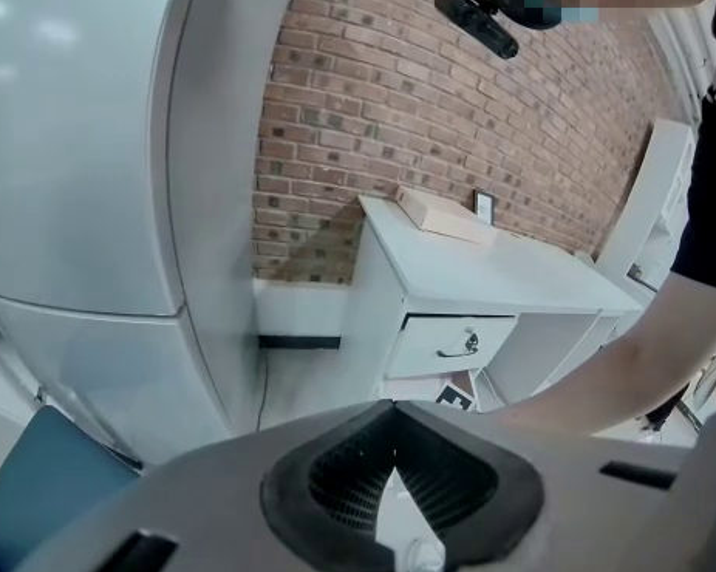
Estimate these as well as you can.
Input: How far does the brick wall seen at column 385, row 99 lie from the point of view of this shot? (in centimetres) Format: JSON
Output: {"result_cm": 63.8}
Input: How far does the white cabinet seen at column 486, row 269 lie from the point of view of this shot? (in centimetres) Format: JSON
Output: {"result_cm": 48.2}
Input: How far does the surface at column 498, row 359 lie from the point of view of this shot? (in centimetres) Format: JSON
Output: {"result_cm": 108.4}
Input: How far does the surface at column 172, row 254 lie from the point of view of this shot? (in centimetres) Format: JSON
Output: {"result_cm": 25.7}
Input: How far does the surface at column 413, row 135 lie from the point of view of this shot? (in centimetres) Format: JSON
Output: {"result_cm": 71.4}
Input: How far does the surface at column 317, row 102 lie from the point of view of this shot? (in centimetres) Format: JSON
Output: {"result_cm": 62.0}
